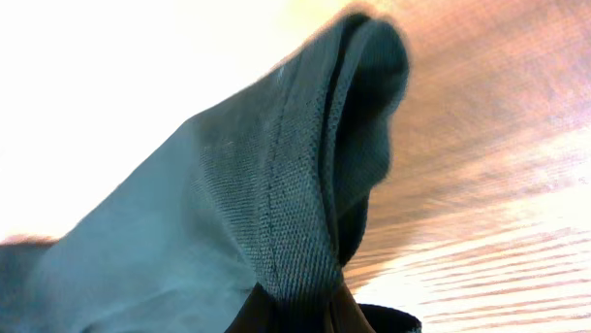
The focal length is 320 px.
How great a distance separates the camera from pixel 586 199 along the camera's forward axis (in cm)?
14.2

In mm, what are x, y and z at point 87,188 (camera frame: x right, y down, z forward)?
(-194, 21, 292)

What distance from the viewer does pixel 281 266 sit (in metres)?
0.080

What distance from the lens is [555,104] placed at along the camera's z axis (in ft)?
0.454

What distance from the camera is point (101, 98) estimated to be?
0.839 ft

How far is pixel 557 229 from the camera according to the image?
0.150 meters

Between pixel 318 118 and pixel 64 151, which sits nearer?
pixel 318 118

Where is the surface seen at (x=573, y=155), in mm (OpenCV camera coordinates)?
(126, -5, 140)

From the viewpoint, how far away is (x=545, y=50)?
0.135 meters

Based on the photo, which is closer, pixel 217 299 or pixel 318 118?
pixel 318 118

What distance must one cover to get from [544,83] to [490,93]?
0.068 ft

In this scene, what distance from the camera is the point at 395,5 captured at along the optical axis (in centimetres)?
15.5

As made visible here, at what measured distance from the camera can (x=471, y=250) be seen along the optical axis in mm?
168

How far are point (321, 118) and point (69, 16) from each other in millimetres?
263

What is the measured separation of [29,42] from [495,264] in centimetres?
39.4

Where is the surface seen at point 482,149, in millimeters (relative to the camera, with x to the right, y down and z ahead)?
(93, -8, 154)

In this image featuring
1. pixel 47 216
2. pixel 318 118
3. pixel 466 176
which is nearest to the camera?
pixel 318 118

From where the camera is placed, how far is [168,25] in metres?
0.212

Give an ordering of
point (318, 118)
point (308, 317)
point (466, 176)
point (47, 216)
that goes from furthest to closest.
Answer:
point (47, 216) > point (466, 176) > point (318, 118) > point (308, 317)

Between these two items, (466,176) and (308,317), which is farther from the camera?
(466,176)

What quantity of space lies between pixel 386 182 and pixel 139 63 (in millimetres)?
194

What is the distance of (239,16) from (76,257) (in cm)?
27.5

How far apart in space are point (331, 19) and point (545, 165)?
12.7cm
